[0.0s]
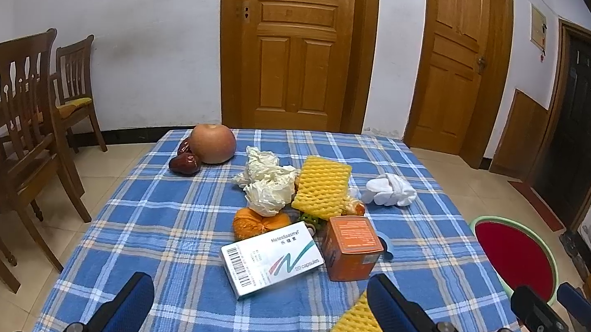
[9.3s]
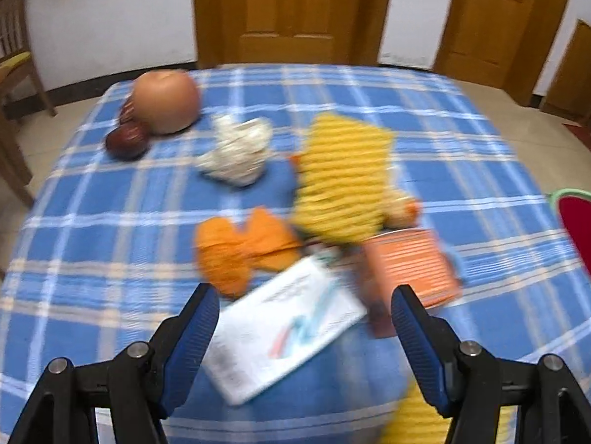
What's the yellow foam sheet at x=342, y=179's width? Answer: Approximately 5.5 cm.
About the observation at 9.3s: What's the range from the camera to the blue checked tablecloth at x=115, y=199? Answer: Approximately 22.4 cm.
